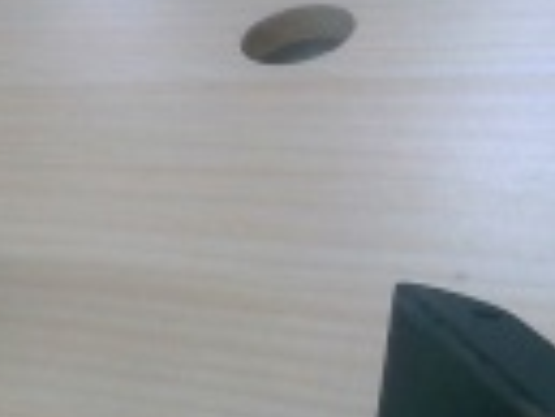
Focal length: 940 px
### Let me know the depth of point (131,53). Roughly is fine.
It's roughly 45 cm from the lens.

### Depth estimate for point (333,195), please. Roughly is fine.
That's 34 cm.

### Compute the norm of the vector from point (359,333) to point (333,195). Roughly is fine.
Roughly 7 cm in a straight line.

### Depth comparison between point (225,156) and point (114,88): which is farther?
The more distant is point (114,88).

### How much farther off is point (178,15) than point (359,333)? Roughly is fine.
18 cm.

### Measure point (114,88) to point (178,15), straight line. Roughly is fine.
They're about 6 cm apart.

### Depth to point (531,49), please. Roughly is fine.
39 cm or so.

